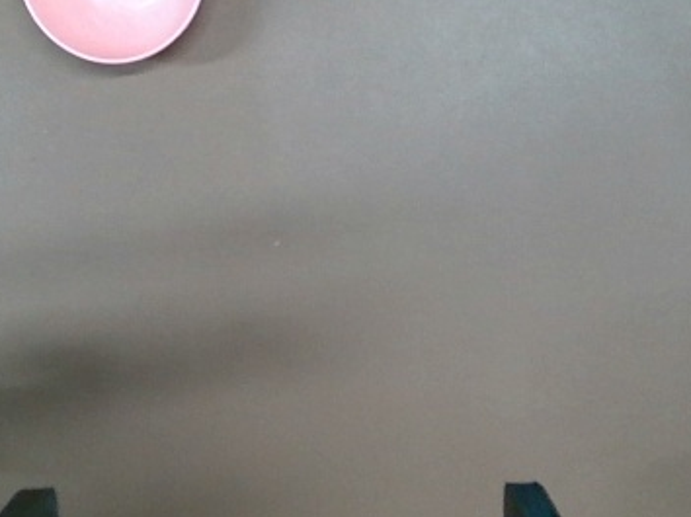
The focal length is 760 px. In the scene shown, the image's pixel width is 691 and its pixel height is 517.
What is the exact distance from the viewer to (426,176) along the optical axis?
1.907 ft

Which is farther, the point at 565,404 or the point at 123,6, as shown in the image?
the point at 565,404

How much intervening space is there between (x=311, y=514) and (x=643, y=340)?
305 millimetres

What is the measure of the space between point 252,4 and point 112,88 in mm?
127

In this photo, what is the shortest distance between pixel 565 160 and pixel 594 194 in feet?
0.113

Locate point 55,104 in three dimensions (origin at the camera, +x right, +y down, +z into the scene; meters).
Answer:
(-0.227, -0.121, 0.581)

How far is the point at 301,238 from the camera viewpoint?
0.595 meters

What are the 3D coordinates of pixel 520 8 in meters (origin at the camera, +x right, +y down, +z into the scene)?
(0.130, -0.186, 0.553)

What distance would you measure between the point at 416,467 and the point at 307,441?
0.092m

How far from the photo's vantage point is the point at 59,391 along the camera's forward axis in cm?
62.9

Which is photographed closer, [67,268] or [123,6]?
[123,6]

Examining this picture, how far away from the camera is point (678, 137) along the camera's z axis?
22.36 inches

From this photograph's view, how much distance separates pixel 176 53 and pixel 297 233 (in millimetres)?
167

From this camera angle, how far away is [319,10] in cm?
55.9

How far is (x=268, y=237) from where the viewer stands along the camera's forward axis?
596mm

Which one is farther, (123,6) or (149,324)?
(149,324)

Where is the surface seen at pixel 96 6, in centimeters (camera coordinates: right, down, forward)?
(-18.8, -19.0, 55.6)

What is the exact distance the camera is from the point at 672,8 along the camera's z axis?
21.63 inches

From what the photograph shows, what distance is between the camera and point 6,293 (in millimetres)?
614

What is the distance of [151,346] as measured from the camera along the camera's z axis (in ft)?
2.026

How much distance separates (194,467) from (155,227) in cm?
20.4
